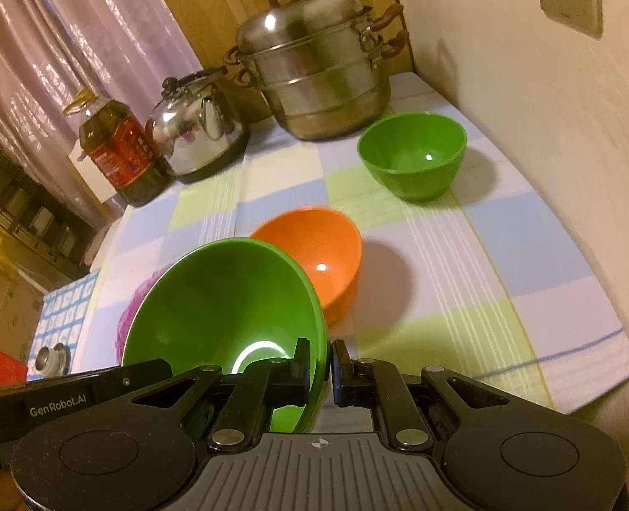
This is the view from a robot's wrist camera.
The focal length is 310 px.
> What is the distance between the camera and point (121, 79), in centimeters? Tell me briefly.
From the lens, point (121, 79) is about 130.9 cm away.
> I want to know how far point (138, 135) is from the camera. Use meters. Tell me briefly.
The z-distance from the camera to point (138, 135) is 0.652 m.
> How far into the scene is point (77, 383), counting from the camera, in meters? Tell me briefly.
Point (77, 383) appears at a camera distance of 0.109 m.
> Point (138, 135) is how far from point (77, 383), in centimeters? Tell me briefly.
The real-world distance between point (77, 383) and point (138, 135) is approximately 73.1 cm.
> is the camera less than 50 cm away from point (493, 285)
Yes.
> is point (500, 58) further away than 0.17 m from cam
Yes.
